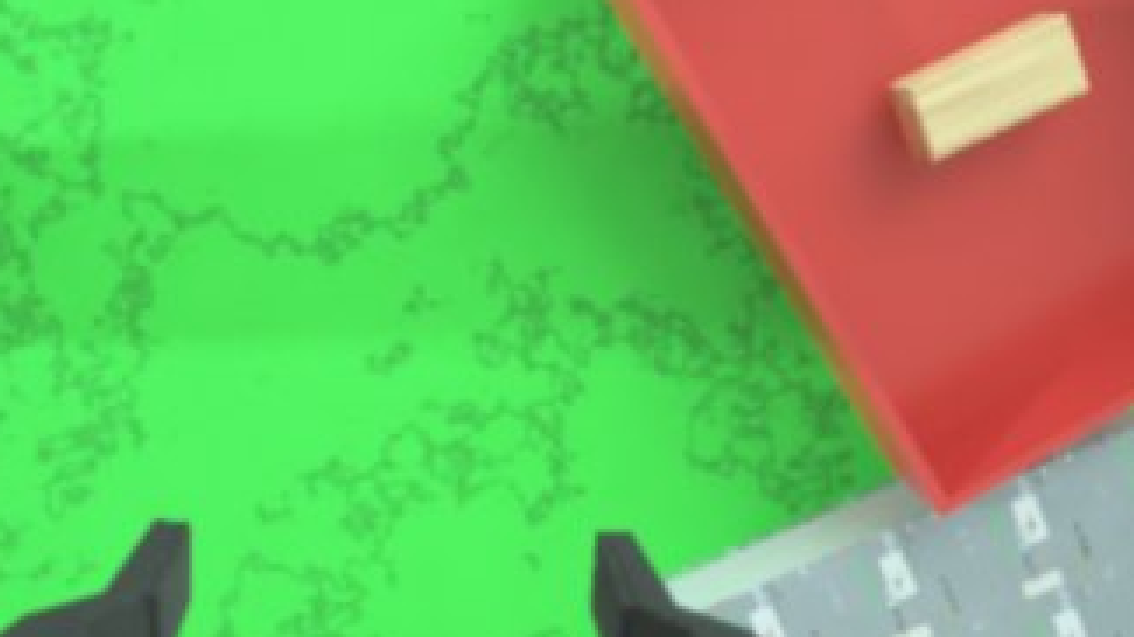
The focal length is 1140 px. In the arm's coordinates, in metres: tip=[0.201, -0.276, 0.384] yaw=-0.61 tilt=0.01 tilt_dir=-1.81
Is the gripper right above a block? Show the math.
Block: at (988, 85)
Where the gripper would land: (401, 226)
Error right in the picture ≈ 0.221 m
Error up in the picture ≈ 0.065 m
Picture right, in the arm's axes = (cos(yaw), sin(yaw)) = (cos(-0.61), sin(-0.61)) = (0.820, -0.573)
Picture up, in the arm's axes = (-sin(yaw), cos(yaw)) = (0.573, 0.820)
Move = error right × picture right + error up × picture up = 0.221 × (0.820, -0.573) + 0.065 × (0.573, 0.820) = (0.218, -0.073) m
New position = tip + move = (0.201, -0.276) + (0.218, -0.073) = (0.419, -0.349) m
Length of the move = √(0.218² + (-0.073)²) = 0.230 m
Lined up (within 0.02 m)? 0.230 ≥ 0.02, so no
